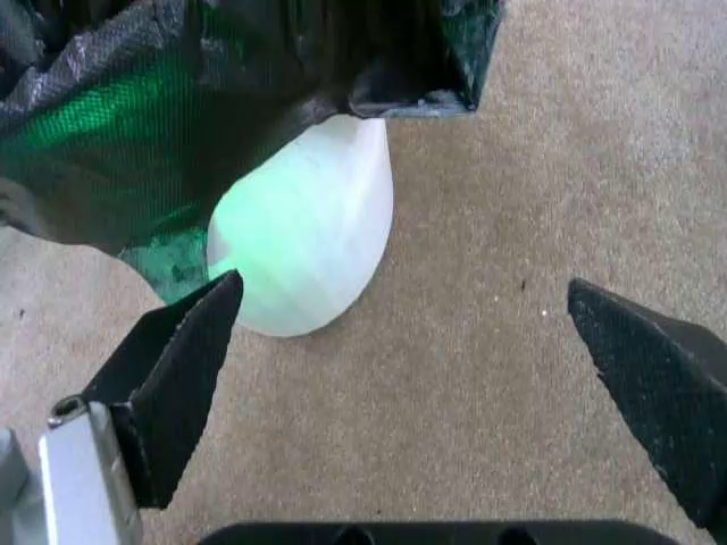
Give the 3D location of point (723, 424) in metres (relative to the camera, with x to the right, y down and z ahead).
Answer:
(0.069, 0.021, 0.070)

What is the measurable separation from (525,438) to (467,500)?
0.184ft

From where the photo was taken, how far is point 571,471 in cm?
26.5

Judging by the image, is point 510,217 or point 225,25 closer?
point 225,25

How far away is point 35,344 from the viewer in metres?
0.443

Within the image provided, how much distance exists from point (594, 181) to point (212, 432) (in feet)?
1.285

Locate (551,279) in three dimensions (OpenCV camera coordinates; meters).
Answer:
(0.163, 0.003, 0.312)

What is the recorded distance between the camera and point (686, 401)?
2.97 inches

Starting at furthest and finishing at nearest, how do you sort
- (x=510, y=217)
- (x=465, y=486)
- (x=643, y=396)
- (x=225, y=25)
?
1. (x=510, y=217)
2. (x=465, y=486)
3. (x=225, y=25)
4. (x=643, y=396)

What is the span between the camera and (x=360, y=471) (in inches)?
11.91

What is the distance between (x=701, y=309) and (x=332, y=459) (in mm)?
302

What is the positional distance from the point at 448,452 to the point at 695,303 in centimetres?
20.9

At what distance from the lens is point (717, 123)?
32.3cm

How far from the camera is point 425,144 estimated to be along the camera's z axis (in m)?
0.387

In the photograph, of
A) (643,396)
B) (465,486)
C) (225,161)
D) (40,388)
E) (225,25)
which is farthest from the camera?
(40,388)

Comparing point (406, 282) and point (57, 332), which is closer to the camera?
point (406, 282)

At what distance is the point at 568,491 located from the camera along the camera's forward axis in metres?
0.261

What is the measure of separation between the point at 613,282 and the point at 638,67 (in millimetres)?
179

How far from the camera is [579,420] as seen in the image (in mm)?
275

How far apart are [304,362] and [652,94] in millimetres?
378

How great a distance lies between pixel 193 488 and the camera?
332 millimetres

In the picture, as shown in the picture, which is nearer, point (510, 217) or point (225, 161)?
point (225, 161)

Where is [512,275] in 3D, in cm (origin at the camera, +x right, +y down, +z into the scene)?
(13.4, 0.0, 32.2)
